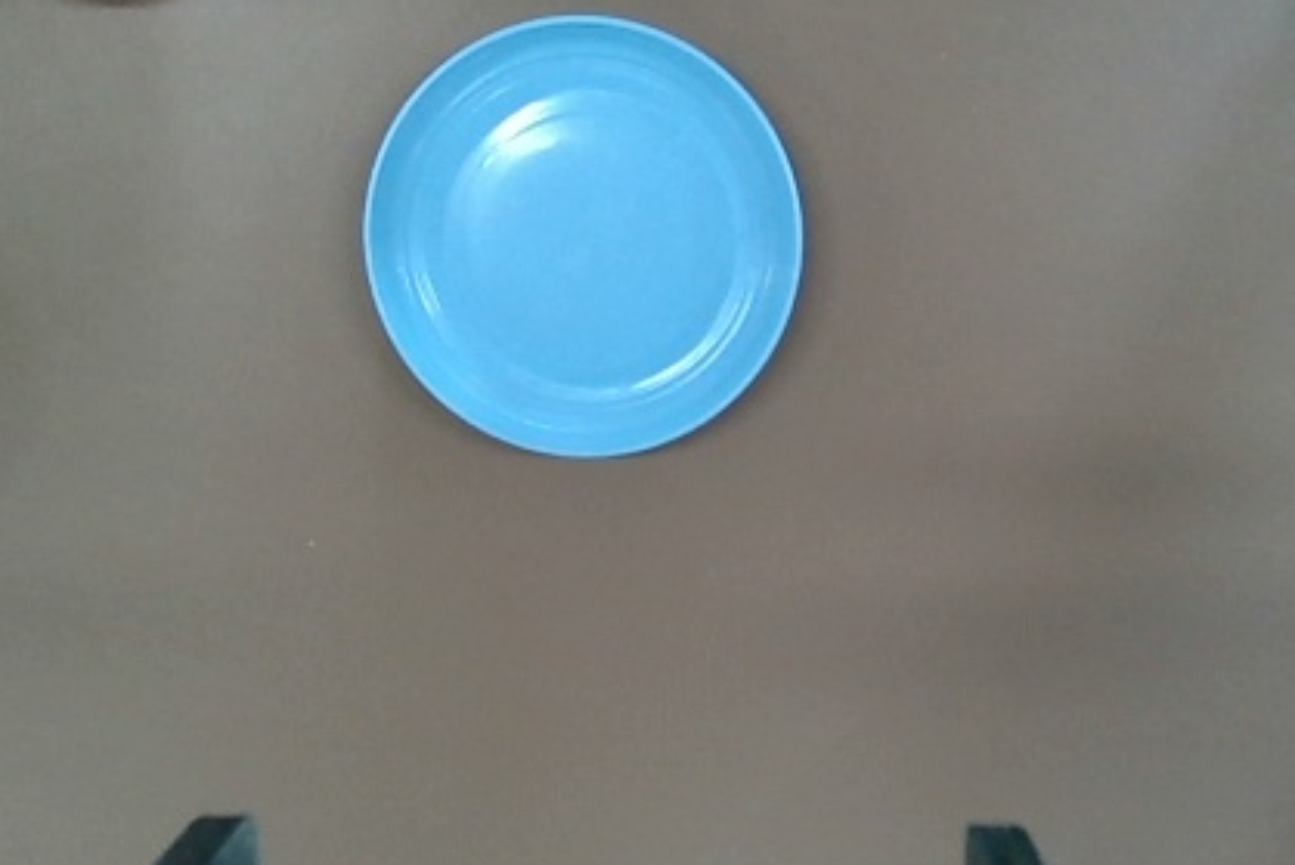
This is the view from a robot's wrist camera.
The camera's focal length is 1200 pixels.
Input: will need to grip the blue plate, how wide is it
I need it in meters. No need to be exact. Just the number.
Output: 0.20
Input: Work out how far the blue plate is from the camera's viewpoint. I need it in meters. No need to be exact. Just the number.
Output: 0.56
